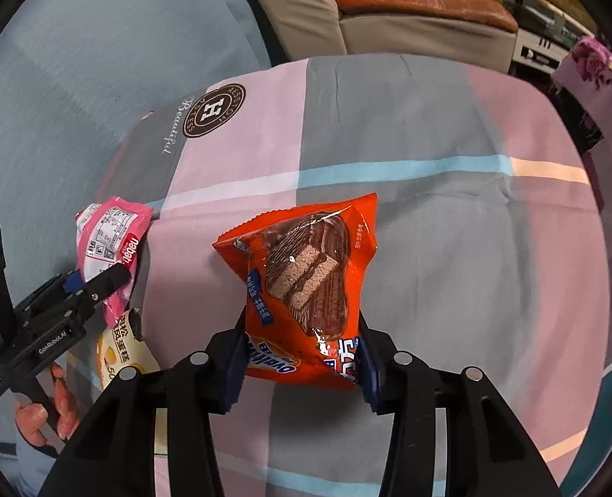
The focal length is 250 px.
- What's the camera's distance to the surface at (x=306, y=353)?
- The surface at (x=306, y=353) sits about 8.5 centimetres away.
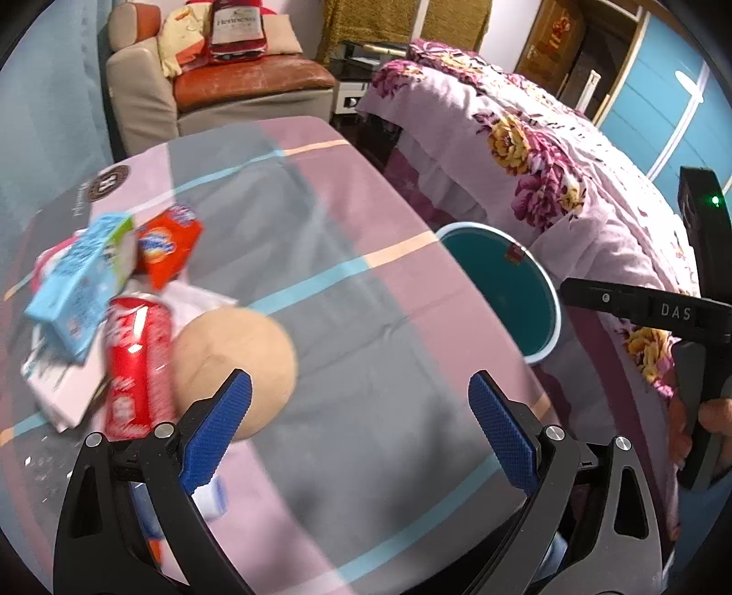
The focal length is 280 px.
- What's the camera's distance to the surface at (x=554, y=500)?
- The surface at (x=554, y=500) sits about 3.9 centimetres away.
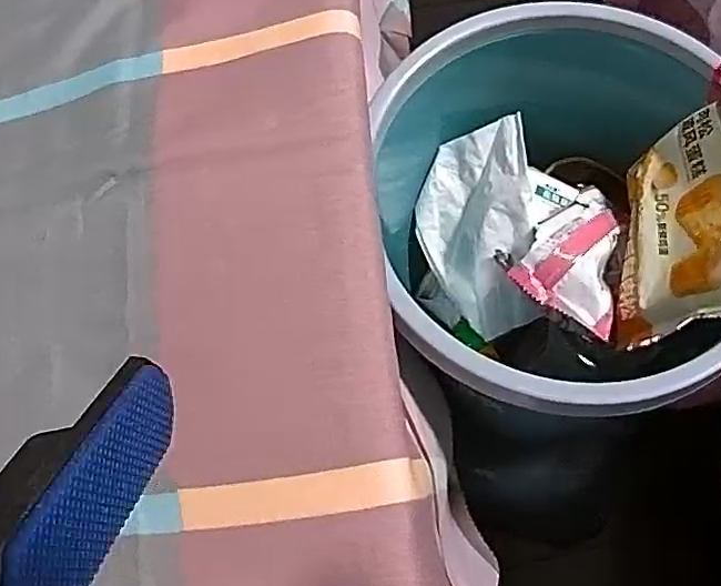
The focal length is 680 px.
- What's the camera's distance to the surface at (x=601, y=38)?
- The surface at (x=601, y=38) sits about 36.1 centimetres away.
